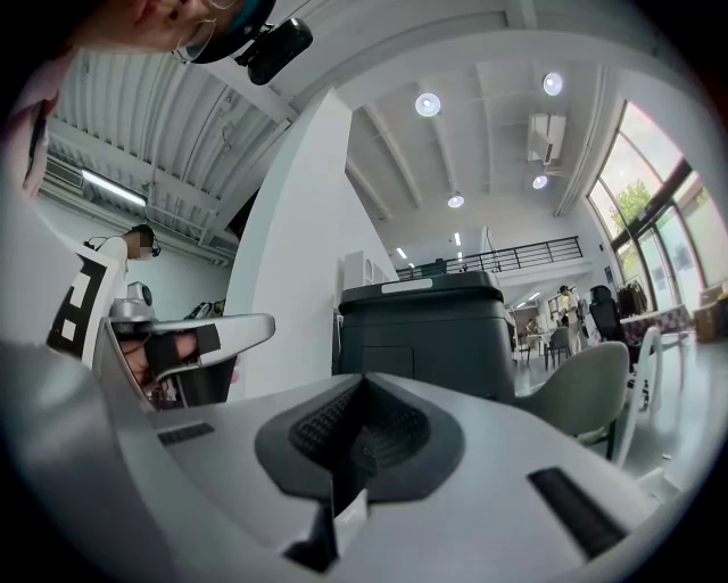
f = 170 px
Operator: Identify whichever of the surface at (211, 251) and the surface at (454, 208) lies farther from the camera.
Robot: The surface at (454, 208).
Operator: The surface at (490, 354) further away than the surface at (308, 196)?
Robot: No.
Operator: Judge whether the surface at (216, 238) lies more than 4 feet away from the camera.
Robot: Yes.
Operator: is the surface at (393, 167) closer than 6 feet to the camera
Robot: No.
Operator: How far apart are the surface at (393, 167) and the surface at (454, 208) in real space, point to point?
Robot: Around 7.9 feet.
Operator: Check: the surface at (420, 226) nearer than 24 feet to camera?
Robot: Yes.
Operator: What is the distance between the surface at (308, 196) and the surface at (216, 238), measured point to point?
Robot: Around 10.3 feet.
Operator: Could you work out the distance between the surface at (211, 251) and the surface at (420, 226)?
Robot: Around 19.5 feet.
